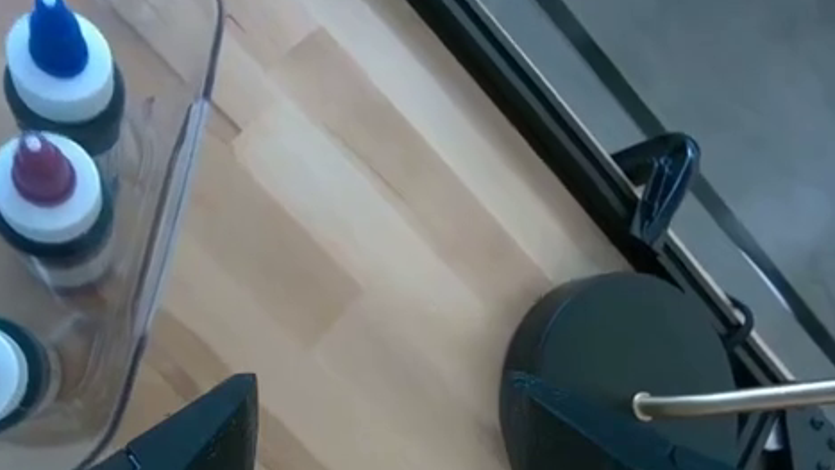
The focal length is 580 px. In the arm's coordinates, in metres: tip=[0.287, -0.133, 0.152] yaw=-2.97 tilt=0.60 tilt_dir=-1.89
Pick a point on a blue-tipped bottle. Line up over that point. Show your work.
Blue-tipped bottle: at (65, 92)
Spot straight below the gripper: (250, 403)
Gap right in the picture ≈ -0.071 m
Gap up in the picture ≈ 0.084 m
Picture right, in the arm's axes = (cos(yaw), sin(yaw)) = (cos(-2.97), sin(-2.97)) = (-0.985, -0.171)
Picture up, in the arm's axes = (-sin(yaw), cos(yaw)) = (0.171, -0.985)
Move = gap right × picture right + gap up × picture up = -0.071 × (-0.985, -0.171) + 0.084 × (0.171, -0.985) = (0.084, -0.071) m
Target = tip + move = (0.287, -0.133) + (0.084, -0.071) = (0.371, -0.204) m
Length of the move = √(0.084² + (-0.071)²) = 0.110 m
Already lined up (within 0.02 m)? 0.110 ≥ 0.02, so no
